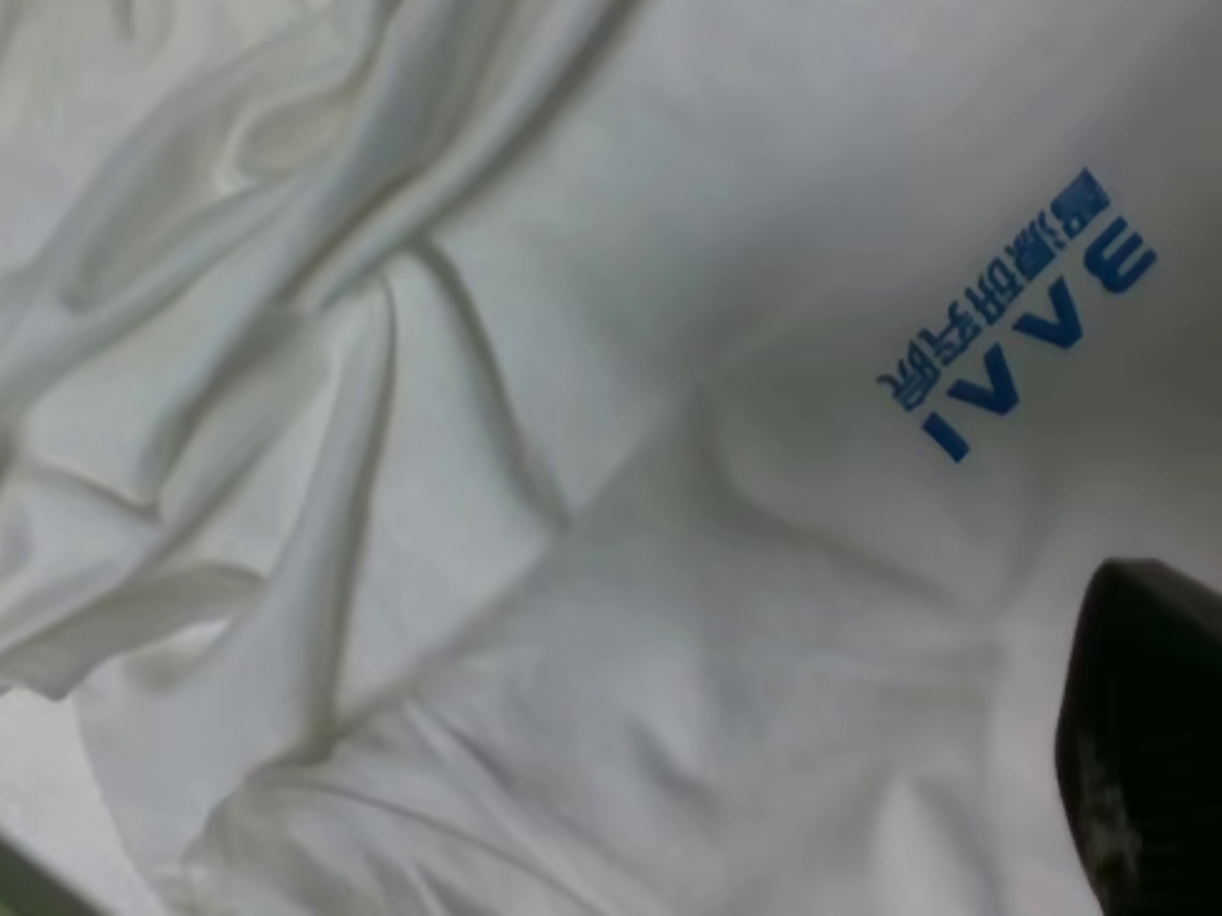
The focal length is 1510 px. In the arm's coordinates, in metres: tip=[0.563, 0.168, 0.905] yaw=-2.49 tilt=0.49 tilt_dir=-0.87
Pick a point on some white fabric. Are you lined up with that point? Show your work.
White fabric: pixel (479, 133)
Where the gripper would land: (476, 562)
Offset right in the image ≈ 0.001 m
Offset up in the image ≈ 0.079 m
Image right, in the arm's axes = (cos(yaw), sin(yaw)) = (cos(-2.49), sin(-2.49)) = (-0.795, -0.606)
Image up, in the arm's axes = (-sin(yaw), cos(yaw)) = (0.606, -0.795)
Move = offset right × image right + offset up × image up = 0.001 × (-0.795, -0.606) + 0.079 × (0.606, -0.795) = (0.047, -0.063) m
Goal = tip + move = (0.563, 0.168) + (0.047, -0.063) = (0.610, 0.105) m
Distance to move = √(0.047² + (-0.063)²) = 0.079 m
Lined up (within 0.02 m)? 0.079 ≥ 0.02, so no
